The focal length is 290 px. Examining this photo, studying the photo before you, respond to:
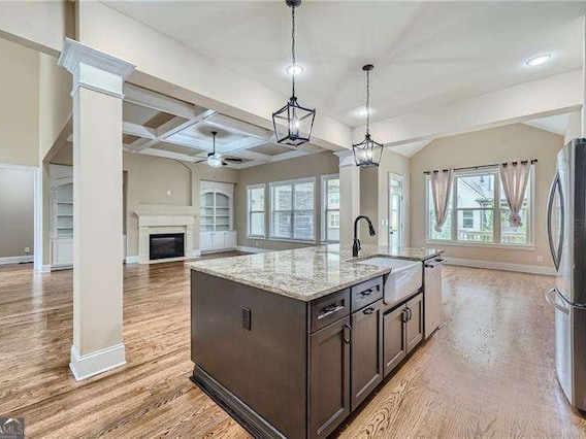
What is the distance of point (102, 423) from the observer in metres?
1.74

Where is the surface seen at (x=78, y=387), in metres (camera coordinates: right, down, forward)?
(-1.56, 1.23, 2.08)

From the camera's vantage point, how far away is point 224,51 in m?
3.00

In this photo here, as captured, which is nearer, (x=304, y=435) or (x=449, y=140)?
(x=304, y=435)

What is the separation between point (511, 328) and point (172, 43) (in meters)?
4.68

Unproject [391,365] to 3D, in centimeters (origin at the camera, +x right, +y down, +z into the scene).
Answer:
(74, 109, 216)

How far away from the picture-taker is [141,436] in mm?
1634

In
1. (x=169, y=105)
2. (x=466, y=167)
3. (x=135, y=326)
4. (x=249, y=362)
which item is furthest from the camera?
(x=466, y=167)

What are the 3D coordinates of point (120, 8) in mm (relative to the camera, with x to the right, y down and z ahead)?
(-1437, -1754, 2376)

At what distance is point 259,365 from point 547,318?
379cm

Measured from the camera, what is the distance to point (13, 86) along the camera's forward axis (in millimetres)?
6074

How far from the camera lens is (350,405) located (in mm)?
1700

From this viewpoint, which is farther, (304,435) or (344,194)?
(344,194)

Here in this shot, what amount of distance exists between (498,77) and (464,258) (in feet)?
15.1

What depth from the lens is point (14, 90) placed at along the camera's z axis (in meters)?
6.07

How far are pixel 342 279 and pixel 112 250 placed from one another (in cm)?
188

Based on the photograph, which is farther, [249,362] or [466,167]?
[466,167]

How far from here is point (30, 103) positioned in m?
6.23

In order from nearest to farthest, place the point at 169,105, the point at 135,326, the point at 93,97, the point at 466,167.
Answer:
the point at 93,97
the point at 135,326
the point at 169,105
the point at 466,167

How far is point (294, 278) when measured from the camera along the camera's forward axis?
1.72 m

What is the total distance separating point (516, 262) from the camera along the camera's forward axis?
6.37 metres

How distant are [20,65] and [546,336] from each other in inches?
398

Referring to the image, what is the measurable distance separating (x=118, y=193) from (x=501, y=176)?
24.1 feet
